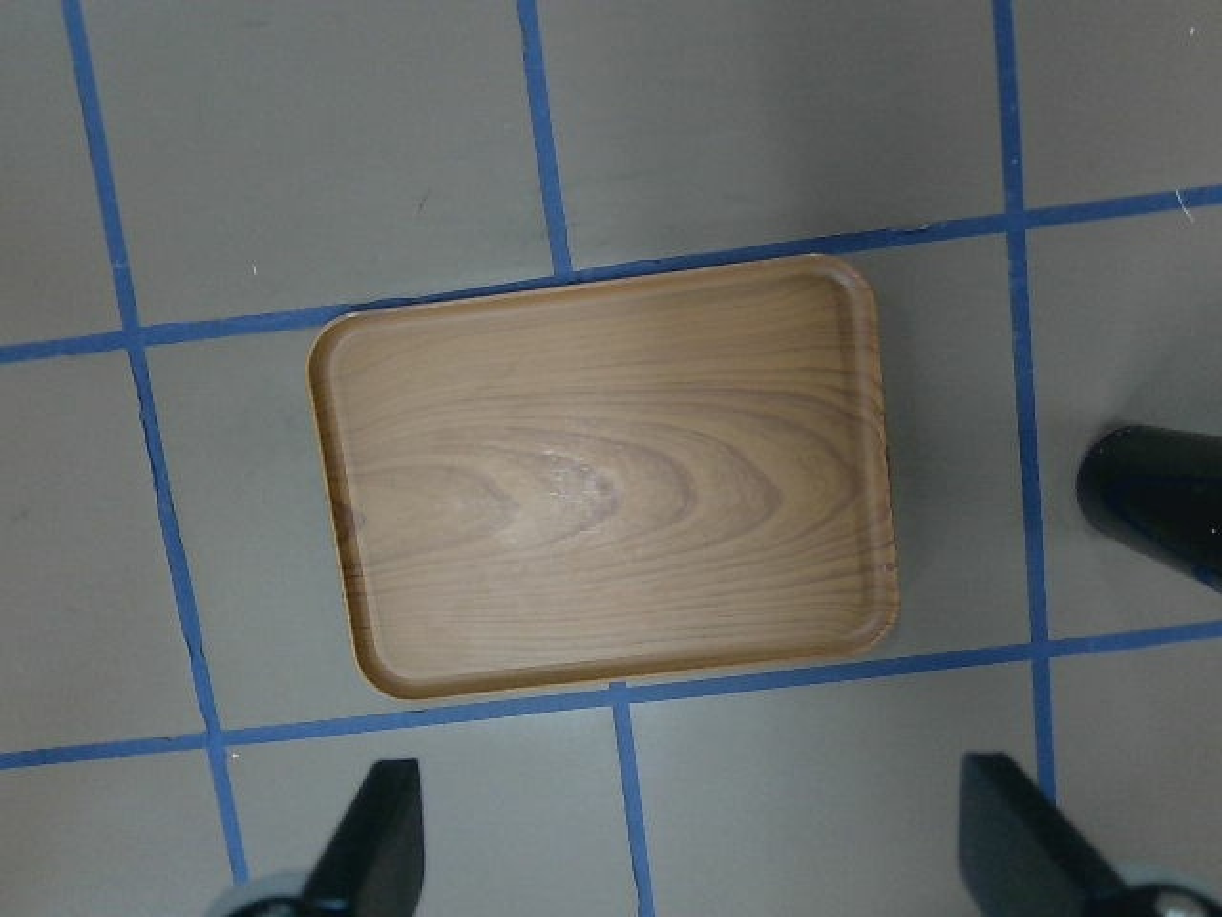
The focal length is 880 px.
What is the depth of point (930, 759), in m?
0.52
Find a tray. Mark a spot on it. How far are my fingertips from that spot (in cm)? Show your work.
Where the fingertips would meet: at (684, 778), depth ~ 16.0 cm
Tray: at (617, 478), depth ~ 49.2 cm
Ahead = object depth - fingertip depth = 49.2 - 16.0 = 33.2 cm
Right of the fingertips ~ -1.3 cm
Down from the fingertips ~ -4.6 cm
Straight-line distance = sqrt(ahead**2 + right**2 + down**2) = sqrt(33.2**2 + (-1.3)**2 + (-4.6)**2) = 33.5 cm
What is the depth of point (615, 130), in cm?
46.6
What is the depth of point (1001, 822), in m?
0.13
